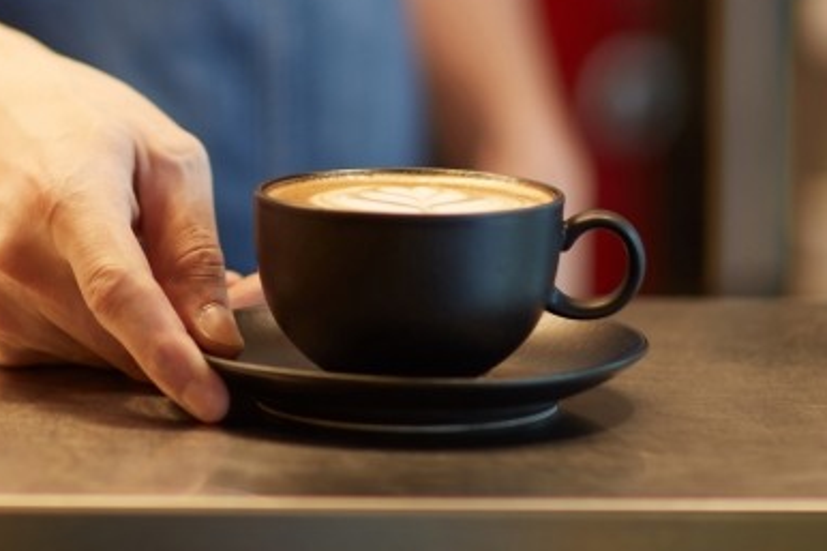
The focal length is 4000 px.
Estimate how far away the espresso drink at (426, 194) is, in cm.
122.7
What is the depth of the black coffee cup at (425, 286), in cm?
117.7
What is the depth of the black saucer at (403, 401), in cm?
117.9
